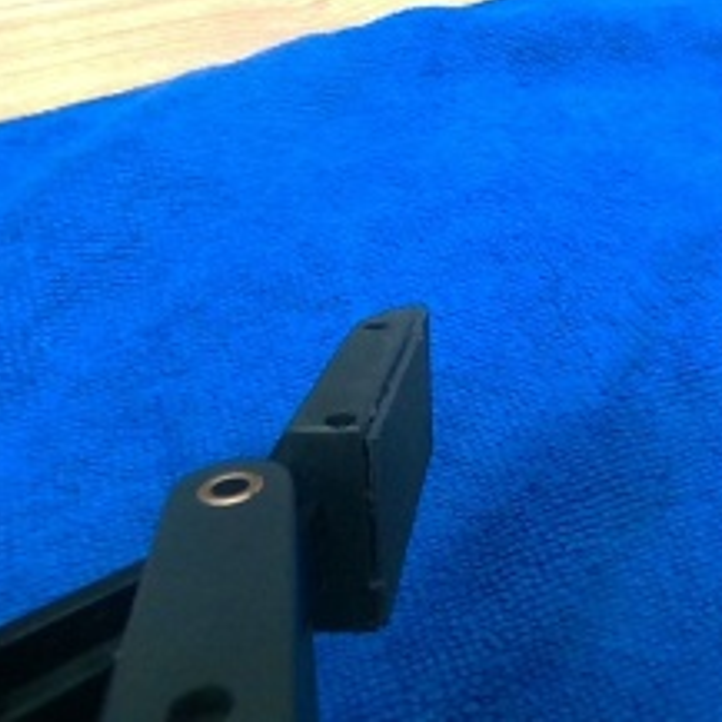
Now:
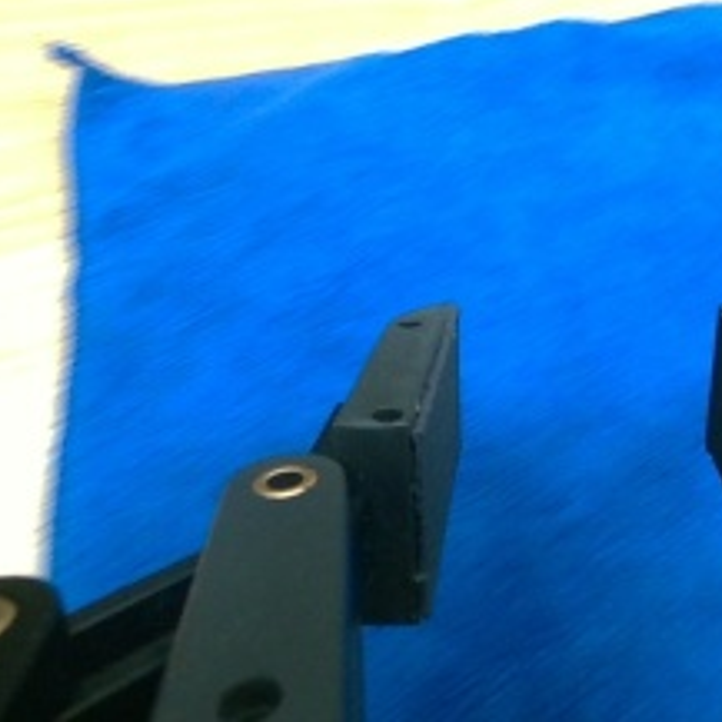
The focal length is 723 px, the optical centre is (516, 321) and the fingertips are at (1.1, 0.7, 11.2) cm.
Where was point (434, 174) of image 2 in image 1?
[272, 194]
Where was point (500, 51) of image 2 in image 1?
[344, 51]
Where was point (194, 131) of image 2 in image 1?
[0, 177]
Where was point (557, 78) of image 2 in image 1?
[407, 74]
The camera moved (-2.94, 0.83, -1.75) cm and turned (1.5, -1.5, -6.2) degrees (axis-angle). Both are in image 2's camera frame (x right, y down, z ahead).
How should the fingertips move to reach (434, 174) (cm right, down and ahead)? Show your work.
In image 1: (272, 194)
Lens distortion: small
Without the rotation = (272, 194) rotated by (-1.5, 1.5, 6.2) degrees = (308, 190)
Shift in x = 308 - 434 = -126 px
Pixels from centre = 308 - 516 = -208 px
Depth = (focal length × move right - pixels from centre × move ahead) / shift = (723 × (-2.94) - (-208) × (-1.75)) / (-126) = (-2125.62 - 364) / (-126) = -2489.62 / (-126) = 19.8 cm
Right of the camera = (x - centre x) × depth / focal length = (434 - 516) × 19.8 / 723 = -2.2 cm
Down from the camera = (y - centre y) × depth / focal length = (174 - 321) × 19.8 / 723 = -4.0 cm
From the fingertips = (right, down, depth) - fingertips = (-2.2, -4.0, 19.8) - (1.1, 0.7, 11.2) = (-3.3, -4.7, 8.6) cm
Is that point where the fingertips would close? no
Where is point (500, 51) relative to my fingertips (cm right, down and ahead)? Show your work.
In image 1: (344, 51)
Lens distortion: small
Without the rotation = (344, 51) rotated by (-1.5, 1.5, 6.2) degrees = (394, 58)
Shift in x = 394 - 500 = -106 px
Pixels from centre = 394 - 516 = -122 px
Depth = (focal length × move right - pixels from centre × move ahead) / shift = (723 × (-2.94) - (-122) × (-1.75)) / (-106) = (-2125.62 - 213.5) / (-106) = -2339.12 / (-106) = 22.1 cm
Right of the camera = (x - centre x) × depth / focal length = (500 - 516) × 22.1 / 723 = -0.5 cm
Down from the camera = (y - centre y) × depth / focal length = (51 - 321) × 22.1 / 723 = -8.3 cm
From the fingertips = (right, down, depth) - fingertips = (-0.5, -8.3, 22.1) - (1.1, 0.7, 11.2) = (-1.6, -9.0, 10.9) cm
Is that point where the fingertips would close? no
